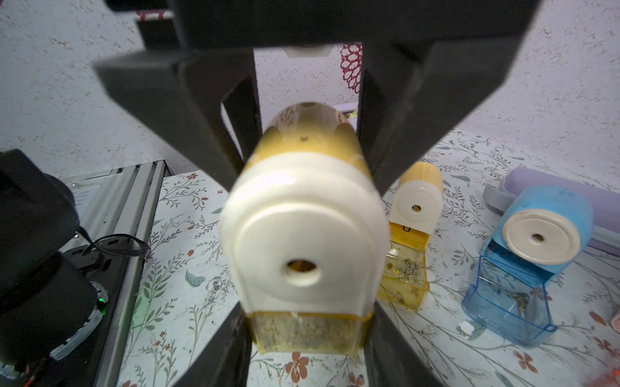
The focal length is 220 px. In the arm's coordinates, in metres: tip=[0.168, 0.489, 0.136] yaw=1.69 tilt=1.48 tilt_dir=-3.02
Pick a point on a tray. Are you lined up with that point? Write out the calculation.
Tray: pixel (284, 330)
Where the gripper would land if lowered straight down: (308, 313)
Offset right in the image: about -0.009 m
Offset up in the image: about -0.013 m
Image right, in the arm's axes = (cos(yaw), sin(yaw)) = (cos(1.69), sin(1.69)) = (-0.119, 0.993)
Image up, in the arm's axes = (-sin(yaw), cos(yaw)) = (-0.993, -0.119)
Move = offset right * image right + offset up * image up = -0.009 * (-0.119, 0.993) + (-0.013) * (-0.993, -0.119) = (0.014, -0.007) m
Target = tip + move = (0.168, 0.489) + (0.014, -0.007) = (0.182, 0.482) m
Length of the move = sqrt(0.014^2 + (-0.007)^2) = 0.016 m
Lined up (within 0.02 m)? 0.016 < 0.02, so yes
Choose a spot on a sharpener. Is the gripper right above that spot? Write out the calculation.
Sharpener: pixel (303, 234)
Where the gripper would land if lowered straight down: (308, 313)
Offset right in the image: about 0.001 m
Offset up in the image: about -0.017 m, ignoring height (the point only appears above the landing spot because of the viewpoint)
Image right, in the arm's axes = (cos(yaw), sin(yaw)) = (cos(1.69), sin(1.69)) = (-0.119, 0.993)
Image up, in the arm's axes = (-sin(yaw), cos(yaw)) = (-0.993, -0.119)
Move = offset right * image right + offset up * image up = 0.001 * (-0.119, 0.993) + (-0.017) * (-0.993, -0.119) = (0.017, 0.003) m
Target = tip + move = (0.168, 0.489) + (0.017, 0.003) = (0.185, 0.492) m
Length of the move = sqrt(0.017^2 + 0.003^2) = 0.017 m
Lined up (within 0.02 m)? 0.017 < 0.02, so yes
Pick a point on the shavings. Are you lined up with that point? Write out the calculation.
Shavings: pixel (522, 300)
Where the gripper would land if lowered straight down: (308, 313)
Offset right in the image: about 0.204 m
Offset up in the image: about 0.073 m
Image right, in the arm's axes = (cos(yaw), sin(yaw)) = (cos(1.69), sin(1.69)) = (-0.119, 0.993)
Image up, in the arm's axes = (-sin(yaw), cos(yaw)) = (-0.993, -0.119)
Move = offset right * image right + offset up * image up = 0.204 * (-0.119, 0.993) + 0.073 * (-0.993, -0.119) = (-0.097, 0.194) m
Target = tip + move = (0.168, 0.489) + (-0.097, 0.194) = (0.071, 0.683) m
Length of the move = sqrt((-0.097)^2 + 0.194^2) = 0.217 m
Lined up (within 0.02 m)? 0.217 >= 0.02, so no
